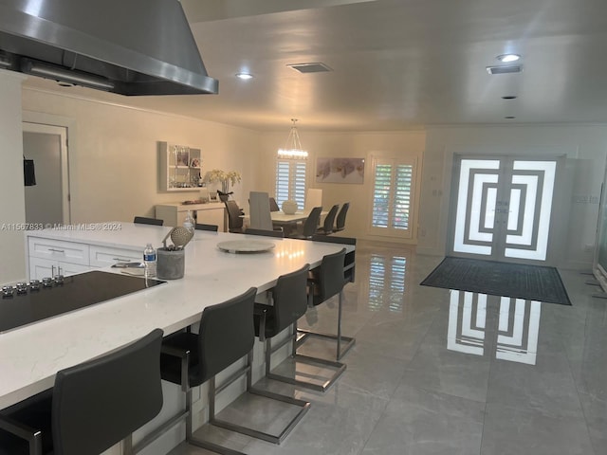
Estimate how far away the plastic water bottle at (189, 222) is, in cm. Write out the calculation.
Edge pixels: (190, 210), (191, 233)
Actual size ≈ 14.4 cm
Apparent size = sqrt((191 - 190)^2 + (233 - 210)^2) = 23 px
Focal length ≈ 430 px
Distance = focal length * actual size / apparent size = 430 * 14.4 / 23 = 269.2 cm
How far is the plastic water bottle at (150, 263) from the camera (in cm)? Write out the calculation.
Edge pixels: (149, 243), (150, 277)
Actual size ≈ 18.6 cm
Apparent size = sqrt((150 - 149)^2 + (277 - 243)^2) = 34 px
Distance = focal length * actual size / apparent size = 430 * 18.6 / 34 = 235.2 cm
